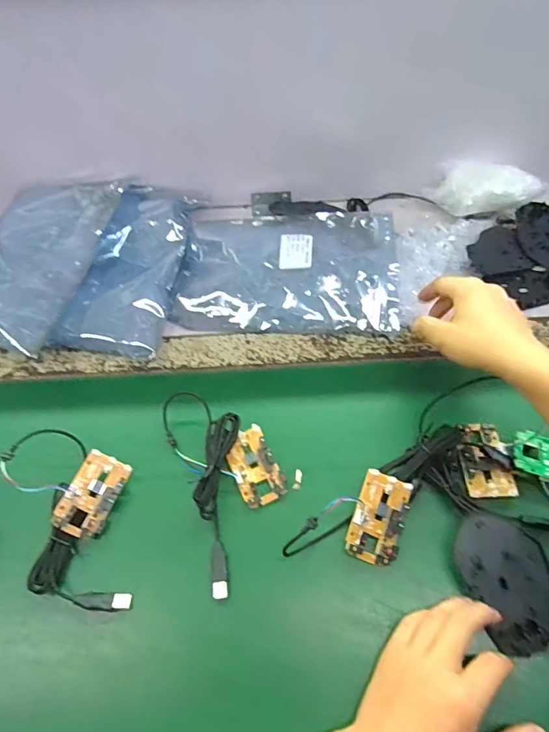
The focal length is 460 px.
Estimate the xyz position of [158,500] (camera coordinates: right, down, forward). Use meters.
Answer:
(-0.117, 0.136, 0.462)

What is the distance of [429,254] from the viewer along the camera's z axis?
23.76 inches

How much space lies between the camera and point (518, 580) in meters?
0.39

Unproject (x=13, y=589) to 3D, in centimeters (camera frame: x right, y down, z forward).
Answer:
(-24.3, 20.8, 42.5)

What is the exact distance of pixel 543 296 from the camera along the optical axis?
22.78 inches

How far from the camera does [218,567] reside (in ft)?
1.39

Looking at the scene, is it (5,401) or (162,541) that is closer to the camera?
(162,541)

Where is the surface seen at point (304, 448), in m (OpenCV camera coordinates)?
(0.032, 0.089, 0.494)

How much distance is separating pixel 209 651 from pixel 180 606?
0.04 metres

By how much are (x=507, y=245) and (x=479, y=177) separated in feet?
0.33

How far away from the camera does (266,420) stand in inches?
19.91

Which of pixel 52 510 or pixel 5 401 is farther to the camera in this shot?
pixel 5 401

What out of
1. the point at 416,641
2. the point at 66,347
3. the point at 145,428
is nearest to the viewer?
the point at 416,641

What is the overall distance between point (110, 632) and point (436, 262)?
0.55 meters

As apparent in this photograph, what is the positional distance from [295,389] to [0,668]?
374 mm

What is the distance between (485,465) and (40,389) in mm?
495

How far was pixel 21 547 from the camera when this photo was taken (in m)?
0.44

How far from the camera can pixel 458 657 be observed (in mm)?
338

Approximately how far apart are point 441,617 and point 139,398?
0.35m

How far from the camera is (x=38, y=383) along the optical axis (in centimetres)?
53.9

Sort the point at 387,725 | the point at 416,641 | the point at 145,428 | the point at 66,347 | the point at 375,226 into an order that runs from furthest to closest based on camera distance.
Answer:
the point at 375,226 > the point at 66,347 > the point at 145,428 > the point at 416,641 > the point at 387,725

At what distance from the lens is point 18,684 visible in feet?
1.27

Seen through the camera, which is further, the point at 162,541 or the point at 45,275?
the point at 45,275
